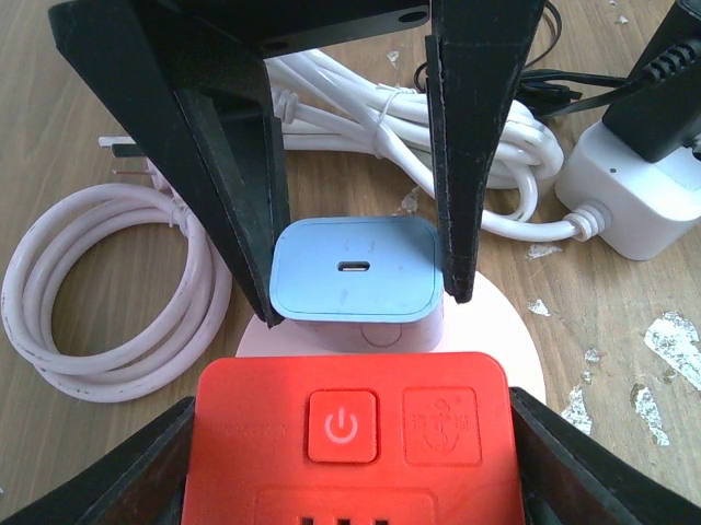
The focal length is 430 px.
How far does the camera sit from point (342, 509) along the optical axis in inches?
2.81

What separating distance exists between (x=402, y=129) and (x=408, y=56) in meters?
0.078

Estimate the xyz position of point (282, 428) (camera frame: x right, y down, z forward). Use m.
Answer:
(-0.012, 0.029, 0.078)

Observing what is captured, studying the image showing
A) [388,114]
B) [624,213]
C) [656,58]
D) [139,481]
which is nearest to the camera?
[139,481]

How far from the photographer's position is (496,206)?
0.615 feet

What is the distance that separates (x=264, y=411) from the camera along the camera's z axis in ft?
0.261

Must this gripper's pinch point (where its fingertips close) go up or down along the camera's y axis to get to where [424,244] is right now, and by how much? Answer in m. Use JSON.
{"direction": "up", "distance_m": 0.040}

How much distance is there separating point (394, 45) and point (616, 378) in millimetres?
195

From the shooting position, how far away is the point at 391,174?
202 millimetres

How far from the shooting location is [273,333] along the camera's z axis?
0.488 ft

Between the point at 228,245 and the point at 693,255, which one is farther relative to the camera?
the point at 693,255

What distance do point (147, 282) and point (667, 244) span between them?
21.7 cm

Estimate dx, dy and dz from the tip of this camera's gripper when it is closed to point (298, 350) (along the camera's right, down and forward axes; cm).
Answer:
(-1.8, -0.6, 4.9)

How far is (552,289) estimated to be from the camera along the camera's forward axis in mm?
169

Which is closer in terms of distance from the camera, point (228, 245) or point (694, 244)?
point (228, 245)

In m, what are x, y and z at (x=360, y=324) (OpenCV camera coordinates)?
(0.003, 0.013, 0.101)

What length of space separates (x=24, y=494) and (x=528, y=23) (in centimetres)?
22.9

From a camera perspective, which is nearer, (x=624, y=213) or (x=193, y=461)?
(x=193, y=461)

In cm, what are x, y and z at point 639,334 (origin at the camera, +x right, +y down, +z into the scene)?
(10.7, 2.5, 15.7)

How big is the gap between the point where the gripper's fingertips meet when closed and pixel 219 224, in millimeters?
53

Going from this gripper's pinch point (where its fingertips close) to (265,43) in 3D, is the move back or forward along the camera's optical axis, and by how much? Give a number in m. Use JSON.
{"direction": "forward", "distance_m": 0.019}

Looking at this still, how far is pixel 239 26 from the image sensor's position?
0.101 metres

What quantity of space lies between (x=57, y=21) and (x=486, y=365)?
9.8 cm

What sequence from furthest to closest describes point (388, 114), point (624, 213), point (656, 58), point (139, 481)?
1. point (388, 114)
2. point (624, 213)
3. point (656, 58)
4. point (139, 481)

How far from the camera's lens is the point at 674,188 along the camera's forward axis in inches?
5.72

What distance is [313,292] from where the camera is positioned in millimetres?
104

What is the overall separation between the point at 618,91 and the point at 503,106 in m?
0.073
